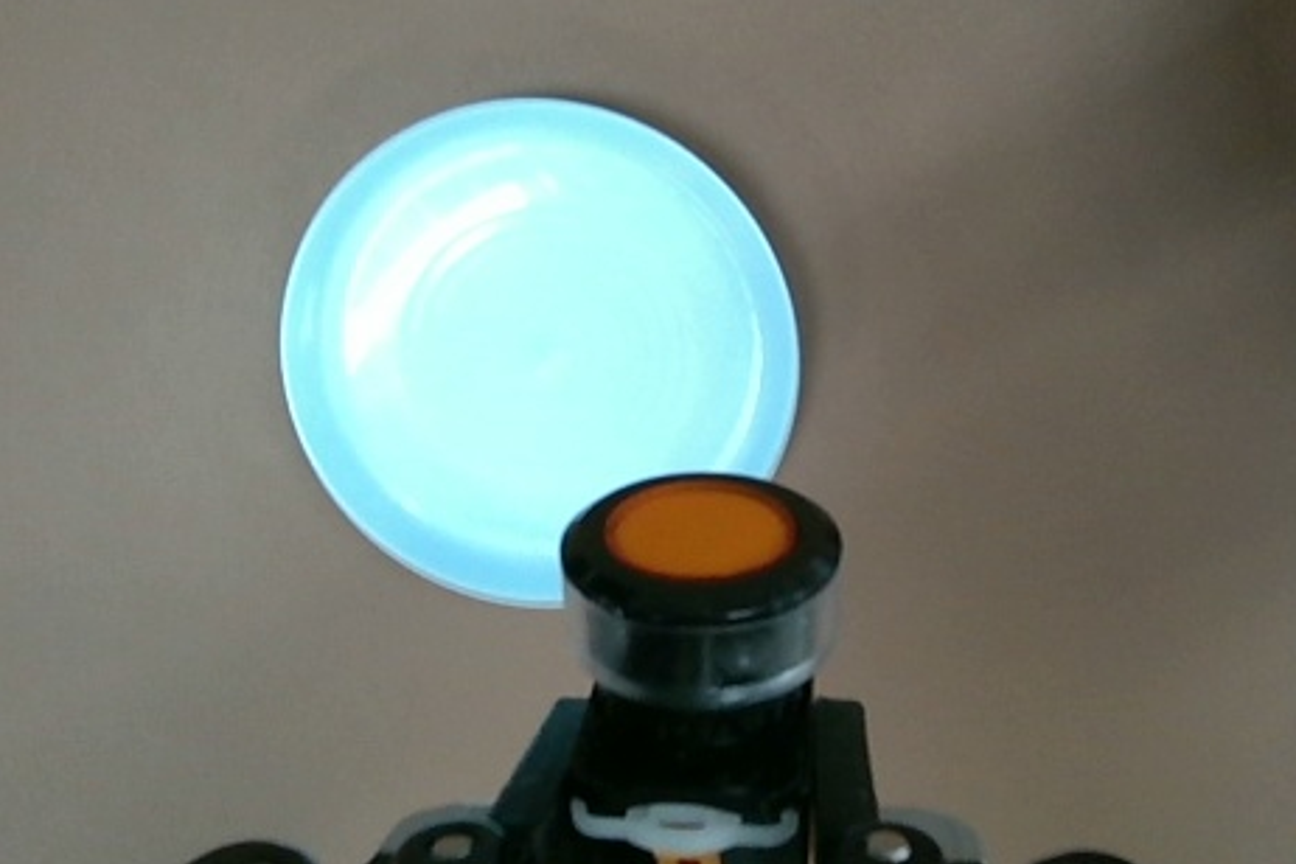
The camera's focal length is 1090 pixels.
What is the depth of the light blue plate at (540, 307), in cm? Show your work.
Actual span ≈ 18.2 cm
Opposite edges: (314, 469), (742, 206)
Span in the image = √((742 - 314)² + (469 - 206)²) = 502 px
Distance from the camera = focal length · actual span / span in the image = 1090 · 18.2 / 502 = 39.5 cm
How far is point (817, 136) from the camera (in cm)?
39.3
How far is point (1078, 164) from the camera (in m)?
0.40
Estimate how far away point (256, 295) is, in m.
0.40
